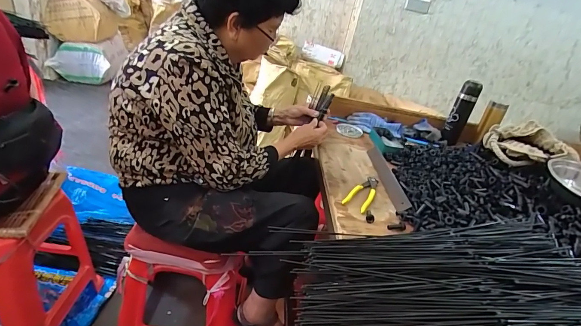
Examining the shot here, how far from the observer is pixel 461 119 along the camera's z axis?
3.816ft

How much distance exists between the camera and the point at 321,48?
2578mm

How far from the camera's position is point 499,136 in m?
1.072

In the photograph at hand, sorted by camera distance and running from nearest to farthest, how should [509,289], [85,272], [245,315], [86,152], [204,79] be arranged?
1. [509,289]
2. [204,79]
3. [245,315]
4. [85,272]
5. [86,152]

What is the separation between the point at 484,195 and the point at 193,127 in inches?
28.97

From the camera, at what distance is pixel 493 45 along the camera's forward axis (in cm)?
237.6

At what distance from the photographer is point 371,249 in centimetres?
60.5

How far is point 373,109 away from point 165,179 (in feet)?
2.433

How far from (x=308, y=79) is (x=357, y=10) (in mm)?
813

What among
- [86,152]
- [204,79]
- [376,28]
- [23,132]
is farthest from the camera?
[376,28]

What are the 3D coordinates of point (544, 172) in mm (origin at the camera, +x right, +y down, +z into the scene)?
(732, 28, 972)

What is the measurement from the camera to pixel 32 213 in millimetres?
908

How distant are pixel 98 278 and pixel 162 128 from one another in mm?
824

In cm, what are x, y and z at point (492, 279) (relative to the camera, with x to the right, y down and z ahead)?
(34.4, 19.8, 57.5)

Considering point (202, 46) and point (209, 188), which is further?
point (209, 188)

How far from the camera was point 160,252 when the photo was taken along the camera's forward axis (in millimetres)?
918

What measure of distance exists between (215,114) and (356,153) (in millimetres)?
464

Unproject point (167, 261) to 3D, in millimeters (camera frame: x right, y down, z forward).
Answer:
(-337, 269, 925)

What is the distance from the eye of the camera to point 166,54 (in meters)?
0.723

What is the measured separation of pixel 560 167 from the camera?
935mm

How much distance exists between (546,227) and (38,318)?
1.334 m

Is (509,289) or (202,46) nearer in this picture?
(509,289)

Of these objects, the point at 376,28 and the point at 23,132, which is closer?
the point at 23,132
